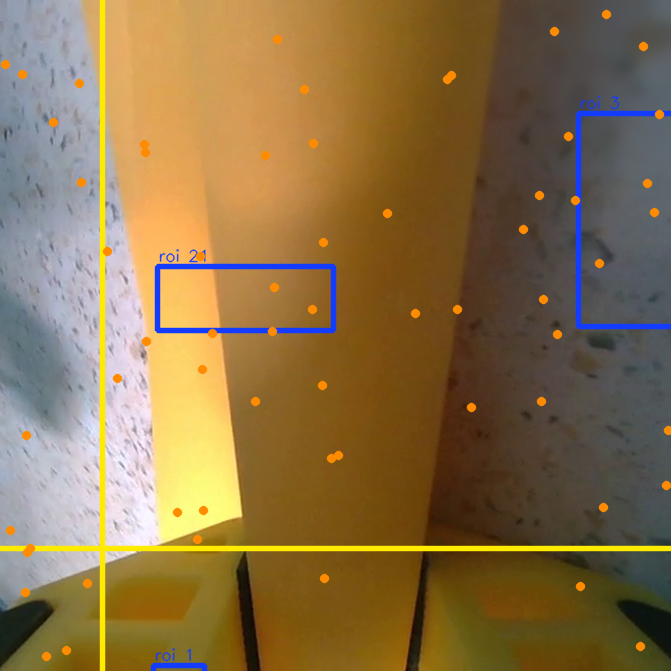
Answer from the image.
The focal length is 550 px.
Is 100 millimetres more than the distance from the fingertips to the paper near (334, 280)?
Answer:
Yes.
